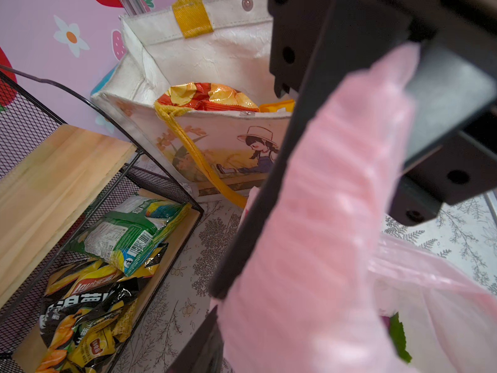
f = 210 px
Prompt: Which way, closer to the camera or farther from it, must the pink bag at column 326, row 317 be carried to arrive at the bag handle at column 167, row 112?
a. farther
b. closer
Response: a

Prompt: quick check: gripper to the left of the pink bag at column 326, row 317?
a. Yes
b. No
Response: a

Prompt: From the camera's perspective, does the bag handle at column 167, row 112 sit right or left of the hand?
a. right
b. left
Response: b

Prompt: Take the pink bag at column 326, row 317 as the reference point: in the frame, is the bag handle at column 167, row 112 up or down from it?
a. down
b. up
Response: b

